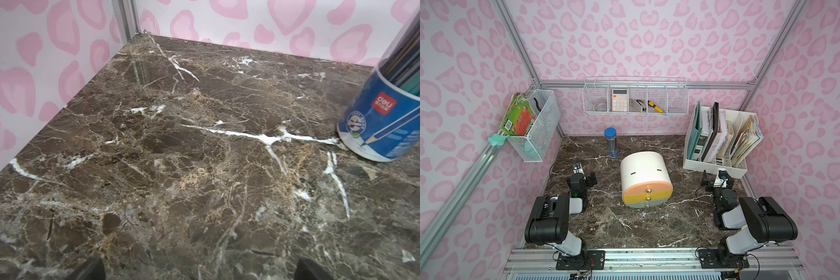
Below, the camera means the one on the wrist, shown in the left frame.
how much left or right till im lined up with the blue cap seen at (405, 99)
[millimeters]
right by 169
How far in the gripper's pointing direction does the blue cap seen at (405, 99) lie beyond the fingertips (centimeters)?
10.5
